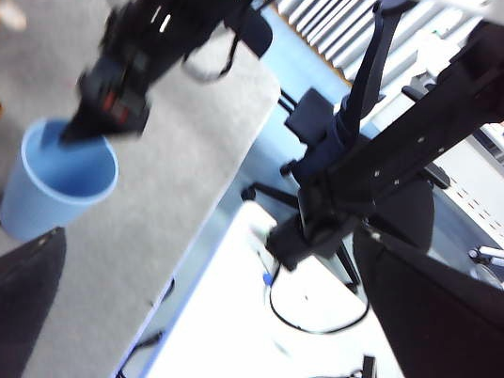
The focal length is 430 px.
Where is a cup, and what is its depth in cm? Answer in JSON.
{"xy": [56, 181], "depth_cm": 41.8}
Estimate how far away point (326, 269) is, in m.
0.670
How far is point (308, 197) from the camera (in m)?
0.568
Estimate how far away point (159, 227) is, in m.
0.516
